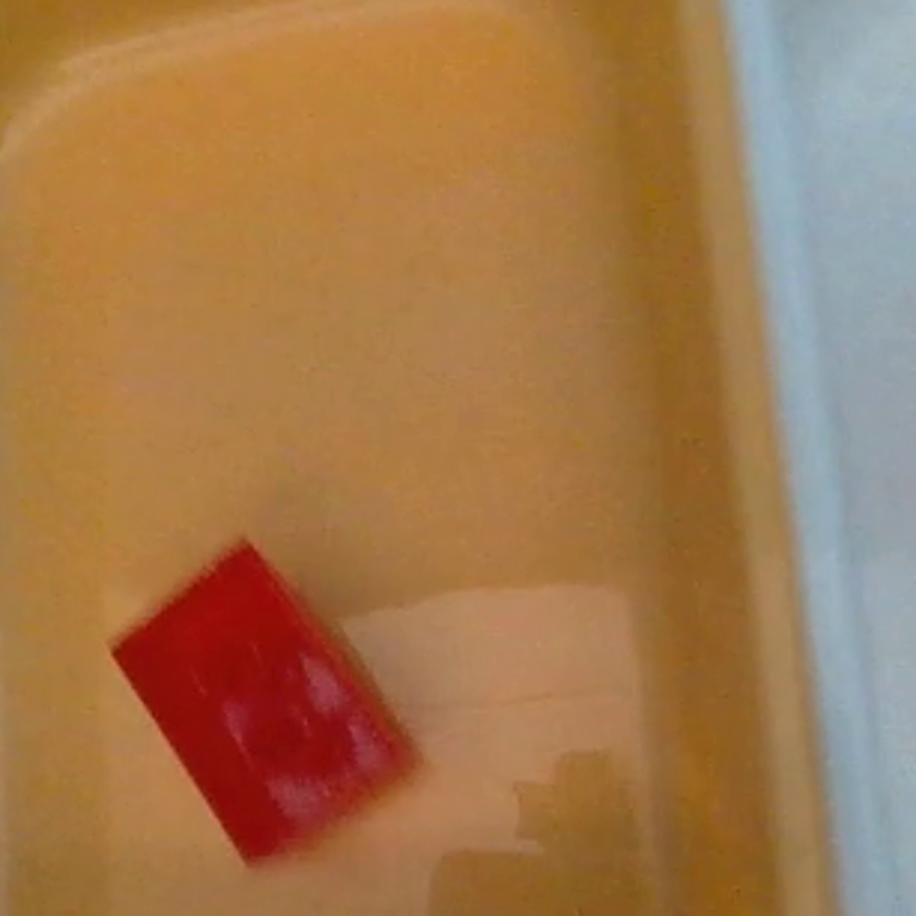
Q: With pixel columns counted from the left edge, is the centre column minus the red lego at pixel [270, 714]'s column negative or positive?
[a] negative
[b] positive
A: b
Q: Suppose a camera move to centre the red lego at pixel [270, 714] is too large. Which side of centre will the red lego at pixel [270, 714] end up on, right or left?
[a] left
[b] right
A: b
